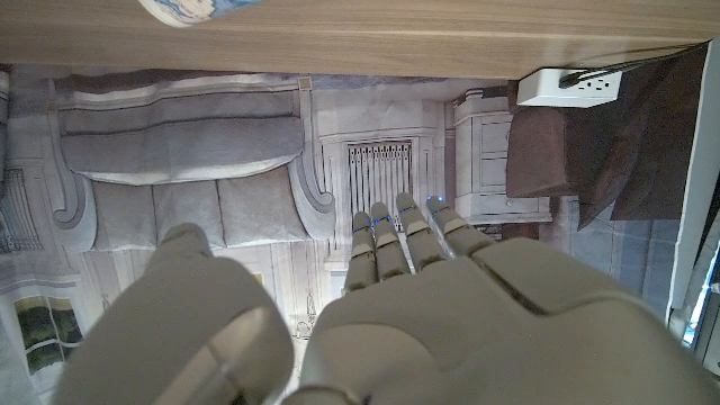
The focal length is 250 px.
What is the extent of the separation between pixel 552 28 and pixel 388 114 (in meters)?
0.28

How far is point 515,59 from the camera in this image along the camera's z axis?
40.5 cm

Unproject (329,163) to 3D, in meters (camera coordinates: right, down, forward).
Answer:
(-0.059, -0.094, 0.544)

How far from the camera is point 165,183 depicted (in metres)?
0.56

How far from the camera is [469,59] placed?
412 millimetres

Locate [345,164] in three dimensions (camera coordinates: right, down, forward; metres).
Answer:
(-0.022, -0.091, 0.543)

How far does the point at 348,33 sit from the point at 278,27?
94 millimetres

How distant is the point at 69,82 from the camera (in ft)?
1.80

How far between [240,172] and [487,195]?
53.7 cm

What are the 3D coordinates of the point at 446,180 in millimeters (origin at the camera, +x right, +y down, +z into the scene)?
(192, -59, 535)

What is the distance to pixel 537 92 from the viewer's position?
445 millimetres

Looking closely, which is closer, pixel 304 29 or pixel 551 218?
pixel 304 29

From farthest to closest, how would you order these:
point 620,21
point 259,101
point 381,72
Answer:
point 259,101, point 381,72, point 620,21

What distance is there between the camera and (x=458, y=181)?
21.02 inches

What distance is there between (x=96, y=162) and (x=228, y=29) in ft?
1.64

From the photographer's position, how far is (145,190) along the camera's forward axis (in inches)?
23.29

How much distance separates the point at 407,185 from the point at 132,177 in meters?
0.63

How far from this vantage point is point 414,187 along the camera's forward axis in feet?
1.77

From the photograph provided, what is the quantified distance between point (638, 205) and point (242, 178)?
0.84 meters

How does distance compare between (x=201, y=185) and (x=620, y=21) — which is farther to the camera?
(x=201, y=185)

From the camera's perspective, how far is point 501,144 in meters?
0.52

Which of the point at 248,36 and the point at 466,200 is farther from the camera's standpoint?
the point at 466,200

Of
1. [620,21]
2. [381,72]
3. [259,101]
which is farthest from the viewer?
[259,101]
